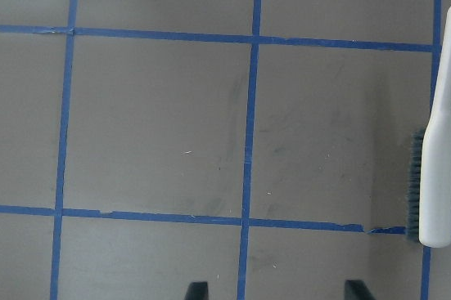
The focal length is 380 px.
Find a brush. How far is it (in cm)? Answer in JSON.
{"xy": [432, 163], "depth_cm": 43.4}
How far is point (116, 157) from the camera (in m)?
0.497
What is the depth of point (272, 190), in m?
0.495
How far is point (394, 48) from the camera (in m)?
0.493
